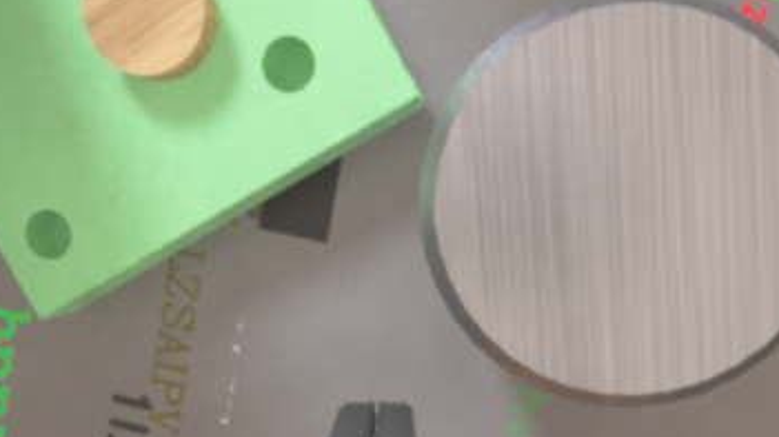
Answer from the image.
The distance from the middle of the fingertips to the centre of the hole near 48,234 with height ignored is 9.9cm.
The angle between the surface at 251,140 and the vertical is 90 deg.
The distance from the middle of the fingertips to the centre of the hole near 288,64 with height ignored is 8.0cm.
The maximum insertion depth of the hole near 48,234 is 0.9cm.
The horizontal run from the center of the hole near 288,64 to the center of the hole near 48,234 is 7.8cm.
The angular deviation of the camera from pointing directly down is 12 deg.
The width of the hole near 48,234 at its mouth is 1.3cm.
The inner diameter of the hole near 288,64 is 1.3cm.
